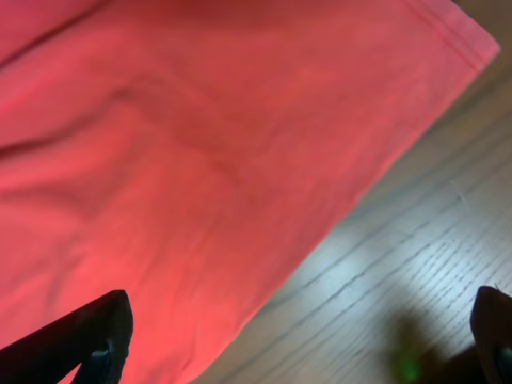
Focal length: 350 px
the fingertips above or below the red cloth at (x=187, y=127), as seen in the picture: below
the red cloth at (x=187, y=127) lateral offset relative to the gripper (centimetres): left by 8
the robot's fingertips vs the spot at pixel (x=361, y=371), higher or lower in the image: higher
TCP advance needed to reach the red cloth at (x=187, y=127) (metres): 0.18
